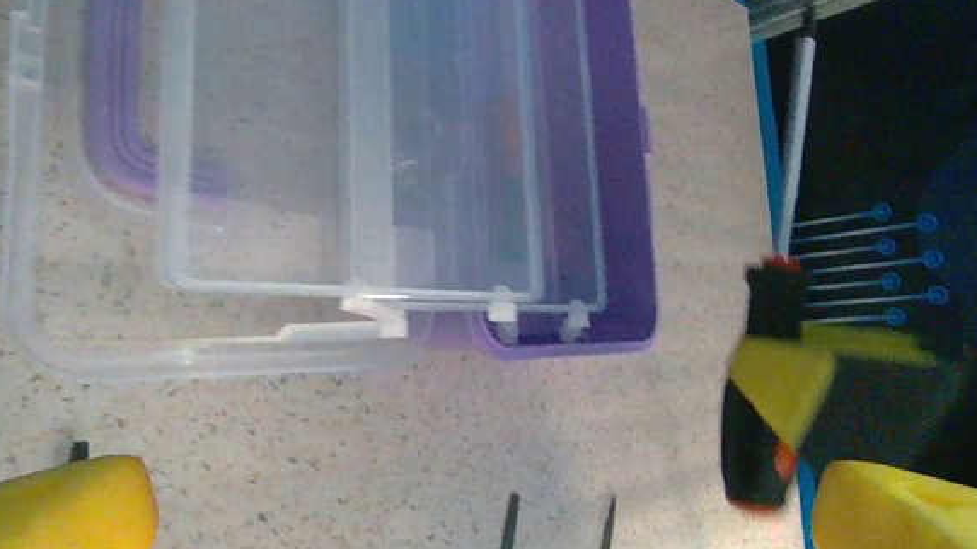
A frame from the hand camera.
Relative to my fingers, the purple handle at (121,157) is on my left.
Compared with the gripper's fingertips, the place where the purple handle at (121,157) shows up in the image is higher.
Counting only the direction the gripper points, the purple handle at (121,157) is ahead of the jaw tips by 18 cm.
